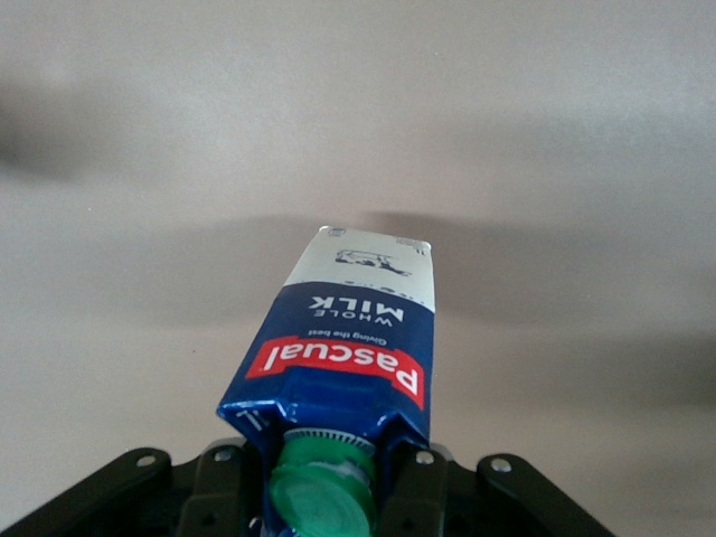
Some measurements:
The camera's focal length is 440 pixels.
**Question:** Report the depth value at point <229, 122>. Use mm.
**Answer:** 351

**Question:** Report the depth value at point <432, 208>. Use mm.
**Answer:** 366

**Question:** Report the depth value at point <594, 111>. Use mm.
**Answer:** 336

**Question:** Report the depth value at point <568, 336>. Use mm.
**Answer:** 398

**Question:** Report the depth value at point <242, 101>. Use mm.
**Answer:** 345

**Question:** Report the depth value at point <531, 294>. Use mm.
**Answer:** 387

**Question:** Depth of point <627, 291> from the viewer (mm)?
**Answer:** 382

